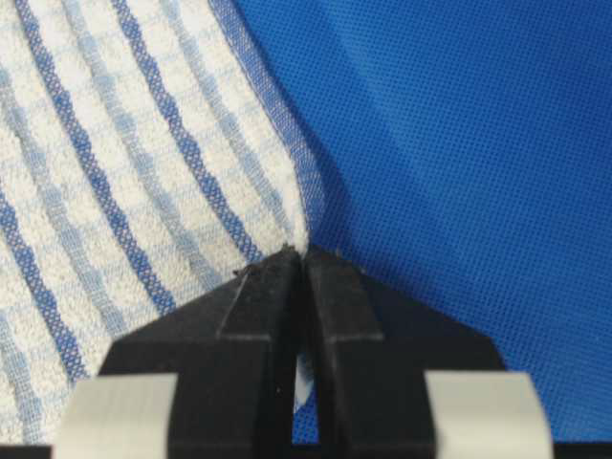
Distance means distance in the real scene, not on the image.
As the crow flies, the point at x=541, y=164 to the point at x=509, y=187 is one centimetre.
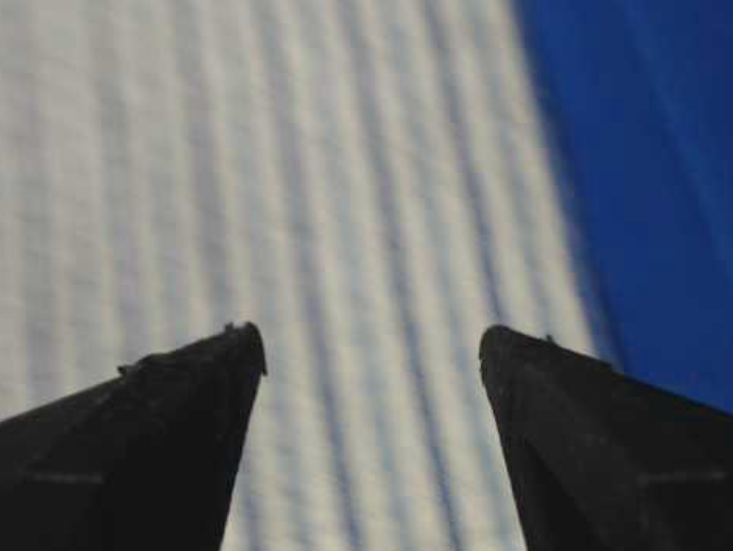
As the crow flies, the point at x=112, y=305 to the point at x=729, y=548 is twenty-six centimetres.
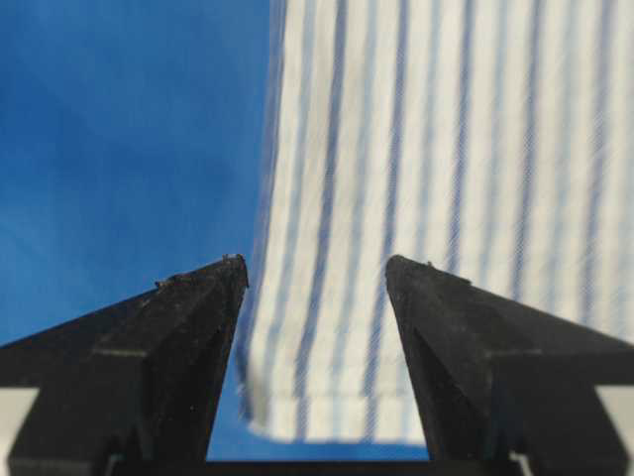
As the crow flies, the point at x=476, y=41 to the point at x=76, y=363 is twenty-four centimetres.
